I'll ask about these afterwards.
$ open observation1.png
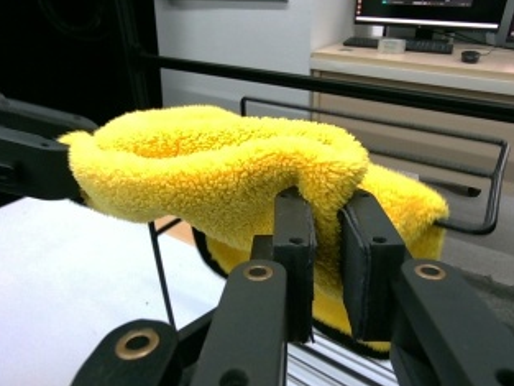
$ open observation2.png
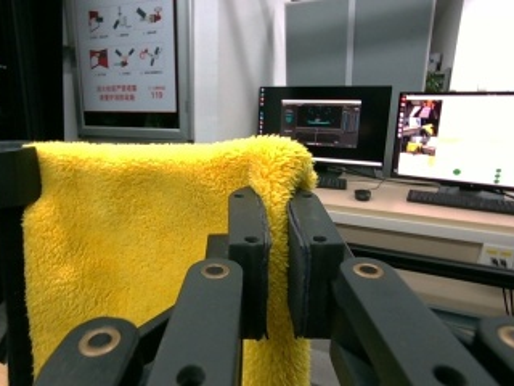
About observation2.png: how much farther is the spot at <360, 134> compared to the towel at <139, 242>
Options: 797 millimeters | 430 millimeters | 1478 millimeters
1478 millimeters
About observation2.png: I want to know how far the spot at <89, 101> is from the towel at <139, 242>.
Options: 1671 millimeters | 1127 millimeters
1671 millimeters
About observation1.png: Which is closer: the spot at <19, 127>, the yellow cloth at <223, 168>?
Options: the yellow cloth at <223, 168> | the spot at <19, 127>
the yellow cloth at <223, 168>
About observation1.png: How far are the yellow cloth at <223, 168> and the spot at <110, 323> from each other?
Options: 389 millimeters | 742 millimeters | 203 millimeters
389 millimeters
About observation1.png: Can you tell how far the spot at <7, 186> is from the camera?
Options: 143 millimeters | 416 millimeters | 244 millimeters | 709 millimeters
143 millimeters
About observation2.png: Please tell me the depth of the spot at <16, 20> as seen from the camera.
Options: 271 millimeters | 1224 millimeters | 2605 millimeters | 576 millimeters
1224 millimeters
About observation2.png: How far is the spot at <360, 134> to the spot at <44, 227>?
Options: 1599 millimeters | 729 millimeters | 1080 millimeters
1599 millimeters
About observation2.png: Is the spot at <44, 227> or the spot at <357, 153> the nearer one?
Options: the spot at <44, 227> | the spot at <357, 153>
the spot at <44, 227>
